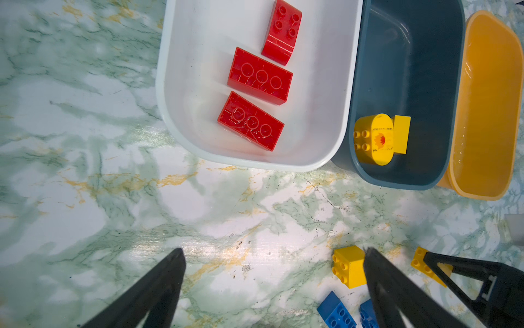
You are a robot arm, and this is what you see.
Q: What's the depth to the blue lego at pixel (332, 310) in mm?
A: 242
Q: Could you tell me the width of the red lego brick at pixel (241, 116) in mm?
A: 32
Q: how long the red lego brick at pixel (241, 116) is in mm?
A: 64
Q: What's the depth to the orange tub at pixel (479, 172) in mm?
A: 317
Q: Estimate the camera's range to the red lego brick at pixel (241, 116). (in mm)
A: 191
